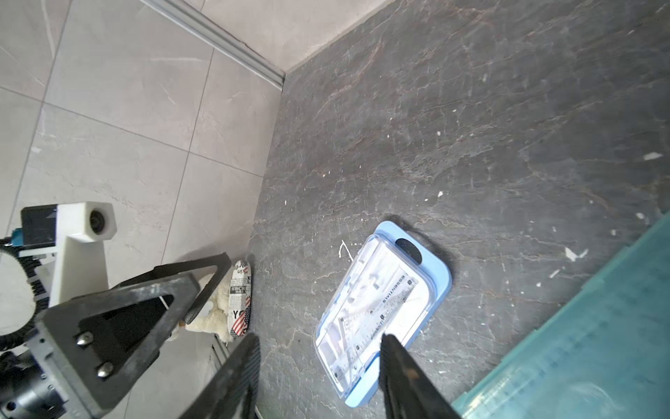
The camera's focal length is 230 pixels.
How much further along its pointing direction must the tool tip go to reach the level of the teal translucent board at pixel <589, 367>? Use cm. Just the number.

3.8

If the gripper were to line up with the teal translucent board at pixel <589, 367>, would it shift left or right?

right

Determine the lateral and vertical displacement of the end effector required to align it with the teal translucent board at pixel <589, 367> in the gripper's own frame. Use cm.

right by 18.3, then down by 7.4

